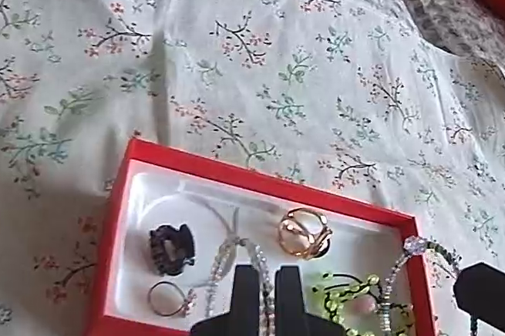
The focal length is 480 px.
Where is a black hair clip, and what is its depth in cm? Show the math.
Position in the image: (170, 242)
Endpoints: (170, 226), (175, 275)
Size in pixels = sqrt((175 - 170)**2 + (275 - 226)**2) = 49 px
Physical size ~ 2.3 cm
Distance = focal length * physical size / size in pixels = 480 * 2.3 / 49 = 22.5 cm
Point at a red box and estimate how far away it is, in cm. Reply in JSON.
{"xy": [158, 166], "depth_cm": 23.5}
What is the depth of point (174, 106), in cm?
32.4
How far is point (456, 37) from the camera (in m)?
0.624
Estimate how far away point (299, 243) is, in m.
0.252
